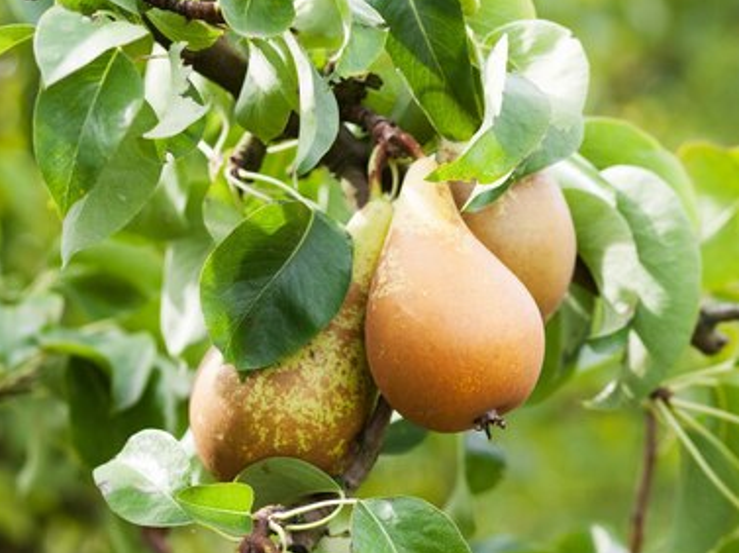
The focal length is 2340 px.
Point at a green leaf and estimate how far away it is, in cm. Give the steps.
Position in the image: (657, 277)
Edge pixels: (653, 173), (661, 381)
Size in the image = √((661 - 653)² + (381 - 173)²) = 208 px
True size ≈ 7.6 cm
Distance = focal length · true size / size in the image = 2340 · 7.6 / 208 = 85.5 cm
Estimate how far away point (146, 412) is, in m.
1.009
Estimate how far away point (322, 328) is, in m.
0.753
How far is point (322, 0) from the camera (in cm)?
75.8
